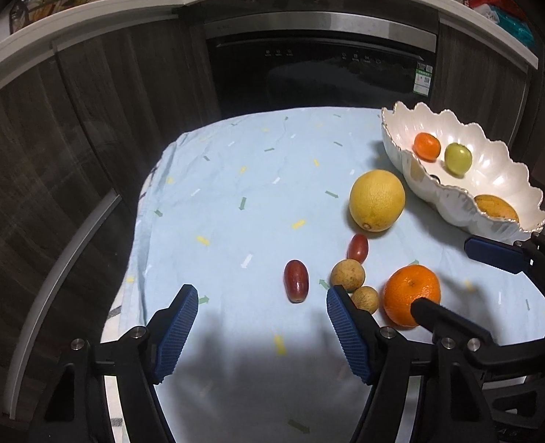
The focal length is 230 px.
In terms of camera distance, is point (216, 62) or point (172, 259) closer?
point (172, 259)

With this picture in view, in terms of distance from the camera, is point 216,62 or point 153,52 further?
point 216,62

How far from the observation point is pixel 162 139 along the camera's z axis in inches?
19.05

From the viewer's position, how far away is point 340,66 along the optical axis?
434 millimetres

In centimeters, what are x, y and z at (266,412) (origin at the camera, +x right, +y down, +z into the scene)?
(-0.2, 12.5, 10.8)

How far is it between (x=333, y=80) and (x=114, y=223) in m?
0.606

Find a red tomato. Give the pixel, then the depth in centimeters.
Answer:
[295,280], 16.2 centimeters

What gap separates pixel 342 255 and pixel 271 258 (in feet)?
0.205

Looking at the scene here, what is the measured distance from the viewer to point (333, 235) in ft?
0.672

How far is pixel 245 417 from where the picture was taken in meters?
0.105

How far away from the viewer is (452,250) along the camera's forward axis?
0.181 metres

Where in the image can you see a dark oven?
(319, 71)

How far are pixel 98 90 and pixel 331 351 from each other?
0.508 meters

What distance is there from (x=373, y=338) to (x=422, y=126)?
36.8 cm

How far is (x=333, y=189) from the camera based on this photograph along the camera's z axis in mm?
247

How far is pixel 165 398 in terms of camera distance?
0.362 ft

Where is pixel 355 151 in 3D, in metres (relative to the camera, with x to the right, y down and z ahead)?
(0.121, -0.101, 0.299)

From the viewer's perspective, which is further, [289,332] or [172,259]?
[172,259]

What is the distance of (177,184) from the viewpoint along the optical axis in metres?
0.263
